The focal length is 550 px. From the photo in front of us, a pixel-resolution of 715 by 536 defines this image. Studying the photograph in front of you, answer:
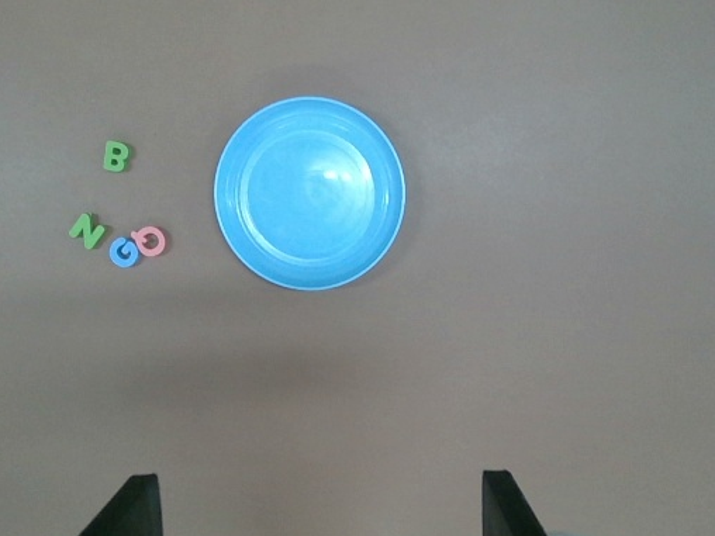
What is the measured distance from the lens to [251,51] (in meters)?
0.574

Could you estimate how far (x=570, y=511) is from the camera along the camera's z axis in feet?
2.031

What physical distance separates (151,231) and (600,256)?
487mm

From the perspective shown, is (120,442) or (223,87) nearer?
(223,87)

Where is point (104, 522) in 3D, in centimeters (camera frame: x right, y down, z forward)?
(-5.6, 5.6, 11.8)

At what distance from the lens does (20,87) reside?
583 millimetres

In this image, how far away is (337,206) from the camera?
586 millimetres

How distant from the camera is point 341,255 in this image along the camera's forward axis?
0.588 m

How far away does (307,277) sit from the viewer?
1.910ft

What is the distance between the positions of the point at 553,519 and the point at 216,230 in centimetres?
50.8

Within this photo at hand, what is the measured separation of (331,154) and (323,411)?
0.937 ft

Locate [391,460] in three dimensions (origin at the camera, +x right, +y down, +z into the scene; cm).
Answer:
(4.0, 22.1, 61.8)

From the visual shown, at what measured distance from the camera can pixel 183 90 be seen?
580 mm

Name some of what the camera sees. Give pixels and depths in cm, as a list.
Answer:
- blue plate (310, 193): 58.6 cm

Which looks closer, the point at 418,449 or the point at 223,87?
the point at 223,87

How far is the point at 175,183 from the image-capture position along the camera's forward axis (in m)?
0.591

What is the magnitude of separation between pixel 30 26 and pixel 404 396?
0.564 metres
